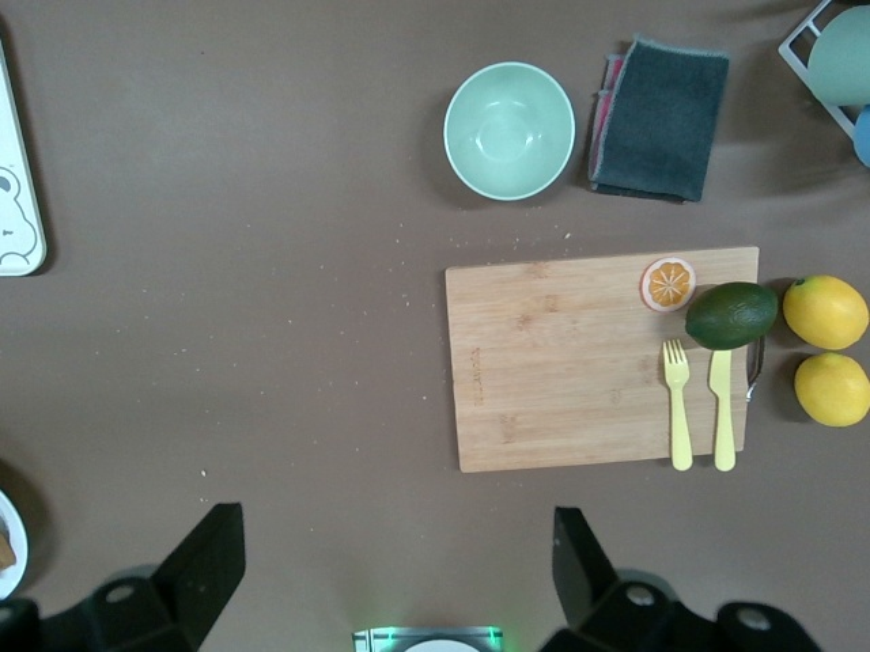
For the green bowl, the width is 12.0 cm.
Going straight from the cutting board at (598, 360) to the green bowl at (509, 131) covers 25.9 cm.
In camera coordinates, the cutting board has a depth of 57.4 cm.
